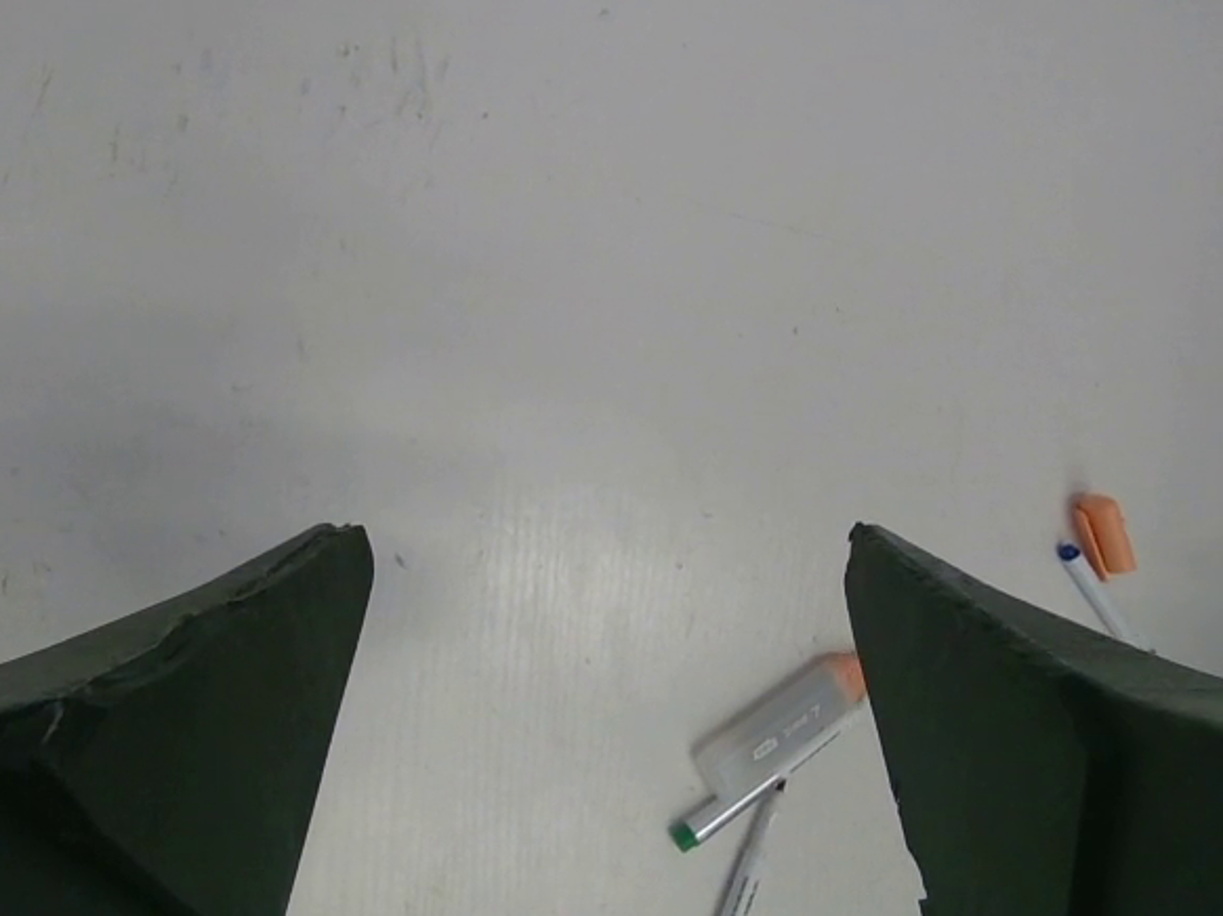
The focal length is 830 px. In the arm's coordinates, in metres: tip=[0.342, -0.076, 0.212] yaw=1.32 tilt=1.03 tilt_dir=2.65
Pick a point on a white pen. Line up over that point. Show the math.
White pen: pixel (749, 875)
Going straight down, the gripper lands at: (434, 537)
Gap right in the picture ≈ 0.140 m
Gap up in the picture ≈ -0.147 m
Picture right, in the arm's axes = (cos(yaw), sin(yaw)) = (cos(1.32), sin(1.32)) = (0.248, 0.969)
Picture up, in the arm's axes = (-sin(yaw), cos(yaw)) = (-0.969, 0.248)
Move = gap right × picture right + gap up × picture up = 0.140 × (0.248, 0.969) + (-0.147) × (-0.969, 0.248) = (0.177, 0.099) m
Target = tip + move = (0.342, -0.076) + (0.177, 0.099) = (0.519, 0.023) m
Distance to move = √(0.177² + 0.099²) = 0.203 m
Lined up already (within 0.02 m)? 0.203 ≥ 0.02, so no
